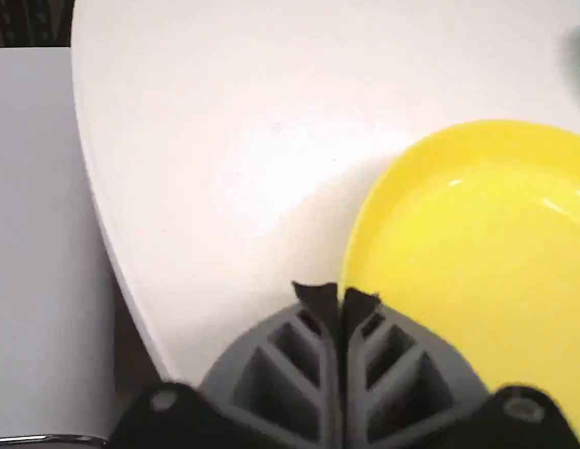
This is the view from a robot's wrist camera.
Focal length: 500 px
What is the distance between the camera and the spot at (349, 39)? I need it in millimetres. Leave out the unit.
230
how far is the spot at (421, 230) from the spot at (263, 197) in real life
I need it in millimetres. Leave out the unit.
55
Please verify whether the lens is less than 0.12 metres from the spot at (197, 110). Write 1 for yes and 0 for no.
0
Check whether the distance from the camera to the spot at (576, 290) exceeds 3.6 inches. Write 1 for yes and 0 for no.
1
